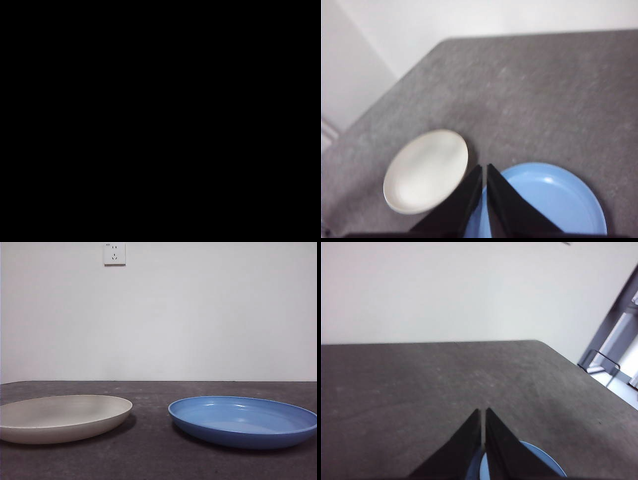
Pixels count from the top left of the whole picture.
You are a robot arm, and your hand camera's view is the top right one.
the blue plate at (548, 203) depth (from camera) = 36.6 cm.
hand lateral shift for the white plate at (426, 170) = 13.0 cm to the left.
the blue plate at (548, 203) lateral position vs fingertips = 10.6 cm to the right.
